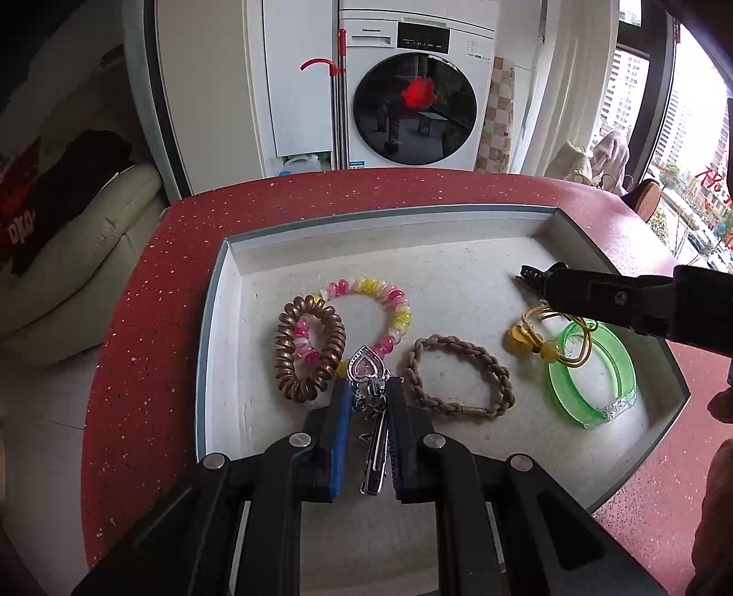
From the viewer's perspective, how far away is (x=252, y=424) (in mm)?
129

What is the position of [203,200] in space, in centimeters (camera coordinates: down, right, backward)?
(-13.6, -20.0, -27.8)

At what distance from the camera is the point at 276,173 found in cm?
93.3

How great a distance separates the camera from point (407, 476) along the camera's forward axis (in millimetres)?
68

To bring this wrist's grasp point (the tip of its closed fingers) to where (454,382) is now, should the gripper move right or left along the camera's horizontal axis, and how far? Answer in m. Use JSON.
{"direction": "right", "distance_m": 0.046}

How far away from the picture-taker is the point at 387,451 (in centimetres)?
11.6

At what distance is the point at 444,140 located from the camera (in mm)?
982

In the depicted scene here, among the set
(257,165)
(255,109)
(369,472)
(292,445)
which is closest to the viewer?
(292,445)

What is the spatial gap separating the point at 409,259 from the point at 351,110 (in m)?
0.96

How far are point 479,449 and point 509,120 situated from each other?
1374mm

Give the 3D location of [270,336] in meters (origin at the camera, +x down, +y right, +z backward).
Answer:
(0.014, -0.060, -0.162)

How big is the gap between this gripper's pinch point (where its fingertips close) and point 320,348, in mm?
36

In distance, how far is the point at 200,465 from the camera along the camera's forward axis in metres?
0.06

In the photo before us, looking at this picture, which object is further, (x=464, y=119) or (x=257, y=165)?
(x=464, y=119)

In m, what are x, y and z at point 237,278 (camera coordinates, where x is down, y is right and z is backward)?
(-0.025, -0.093, -0.183)

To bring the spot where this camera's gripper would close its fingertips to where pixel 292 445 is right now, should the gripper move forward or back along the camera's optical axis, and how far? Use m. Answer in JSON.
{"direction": "back", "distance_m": 0.055}

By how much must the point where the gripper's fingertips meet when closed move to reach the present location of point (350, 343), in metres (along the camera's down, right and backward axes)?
(-0.018, -0.011, -0.027)

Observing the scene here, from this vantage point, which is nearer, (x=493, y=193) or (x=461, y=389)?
(x=461, y=389)

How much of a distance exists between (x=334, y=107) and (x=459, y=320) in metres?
0.83

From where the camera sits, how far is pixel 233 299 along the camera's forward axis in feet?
0.56

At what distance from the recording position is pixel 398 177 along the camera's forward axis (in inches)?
11.76

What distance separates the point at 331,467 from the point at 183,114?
0.90 m

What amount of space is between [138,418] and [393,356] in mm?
169

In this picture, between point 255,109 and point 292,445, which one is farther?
point 255,109

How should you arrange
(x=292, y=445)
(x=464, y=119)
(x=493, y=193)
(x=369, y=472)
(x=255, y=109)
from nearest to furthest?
(x=292, y=445) → (x=369, y=472) → (x=493, y=193) → (x=255, y=109) → (x=464, y=119)

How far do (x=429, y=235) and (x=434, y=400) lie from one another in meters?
0.13

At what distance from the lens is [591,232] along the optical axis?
10.16 inches
